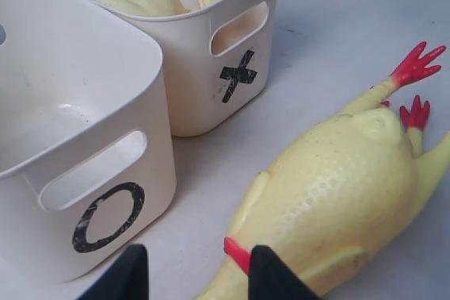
Operator: Distance between end-effector fingertips and the red chicken feet at (412, 70)?
(A) 494 millimeters
(B) 265 millimeters
Robot: B
